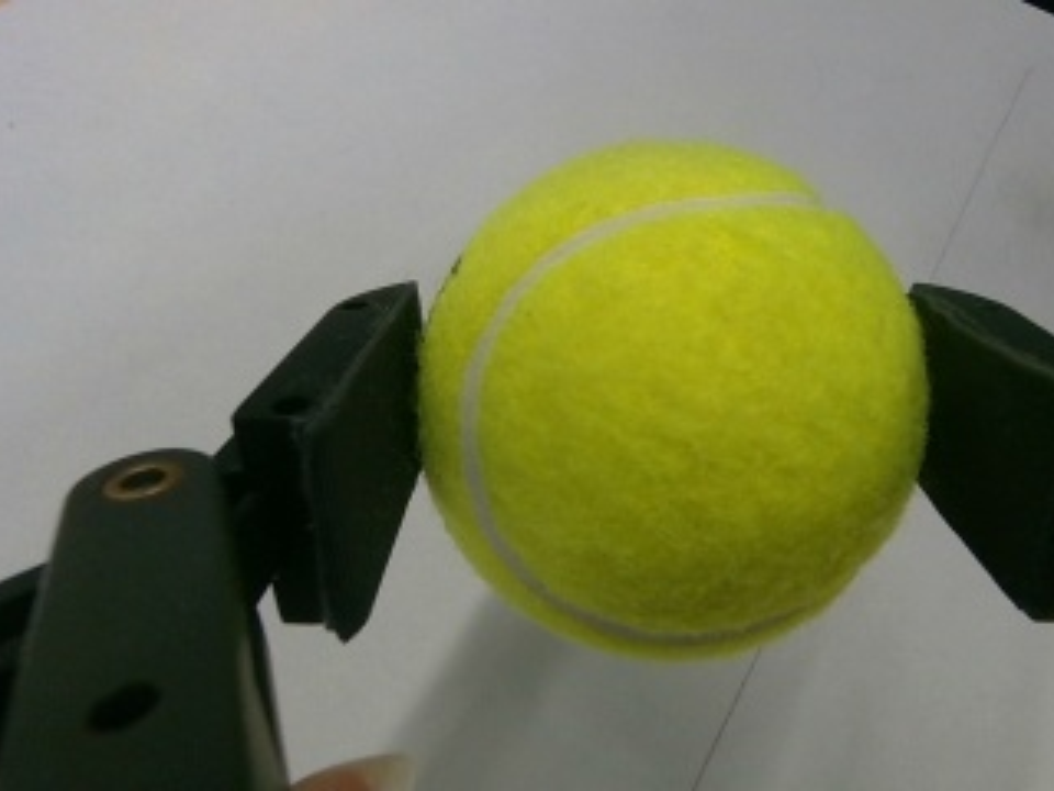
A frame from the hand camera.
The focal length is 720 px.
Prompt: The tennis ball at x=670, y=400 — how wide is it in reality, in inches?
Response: 2.6 in.

